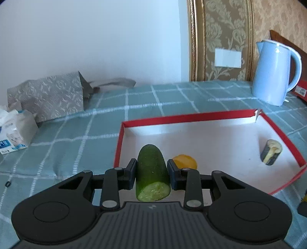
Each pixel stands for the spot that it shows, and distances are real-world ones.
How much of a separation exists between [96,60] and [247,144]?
26.02 inches

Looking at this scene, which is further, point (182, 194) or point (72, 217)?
point (182, 194)

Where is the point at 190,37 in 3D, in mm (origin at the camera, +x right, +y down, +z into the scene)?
(159, -382, 501)

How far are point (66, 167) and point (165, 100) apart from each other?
31.4cm

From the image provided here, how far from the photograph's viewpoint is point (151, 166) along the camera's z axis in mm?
123

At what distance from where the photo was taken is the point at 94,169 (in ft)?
0.718

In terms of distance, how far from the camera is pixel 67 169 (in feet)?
0.706

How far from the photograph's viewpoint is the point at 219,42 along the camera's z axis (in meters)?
0.535

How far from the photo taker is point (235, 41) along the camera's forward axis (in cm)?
53.4

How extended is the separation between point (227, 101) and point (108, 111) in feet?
1.169

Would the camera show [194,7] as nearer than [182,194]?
No

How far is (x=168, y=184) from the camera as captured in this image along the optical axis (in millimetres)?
110

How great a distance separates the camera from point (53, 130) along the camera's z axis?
318mm

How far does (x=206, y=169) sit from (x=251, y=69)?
740mm

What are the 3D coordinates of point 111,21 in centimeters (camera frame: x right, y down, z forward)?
(-18.0, -47.8, 49.2)

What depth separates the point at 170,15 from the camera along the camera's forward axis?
0.517 metres

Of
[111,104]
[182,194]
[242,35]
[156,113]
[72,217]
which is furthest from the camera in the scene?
[242,35]
